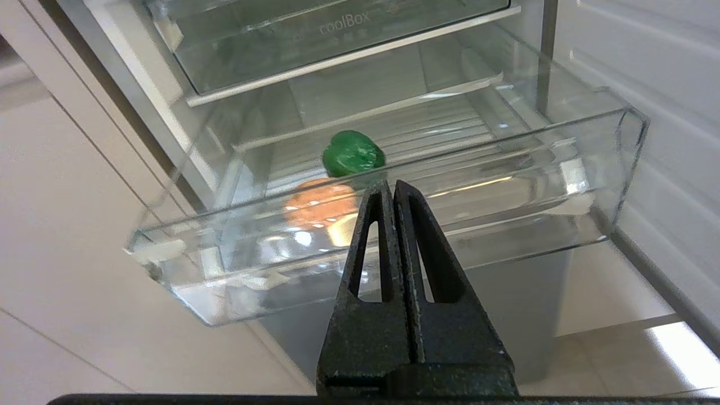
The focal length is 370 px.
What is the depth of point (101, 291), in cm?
76.5
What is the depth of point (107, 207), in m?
0.63
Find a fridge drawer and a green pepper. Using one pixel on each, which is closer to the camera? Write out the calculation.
Fridge drawer: pixel (513, 147), depth ≈ 30.4 cm
Green pepper: pixel (353, 155), depth ≈ 48.0 cm
Compare the depths: 30.4 < 48.0
Answer: fridge drawer
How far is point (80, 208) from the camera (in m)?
0.62
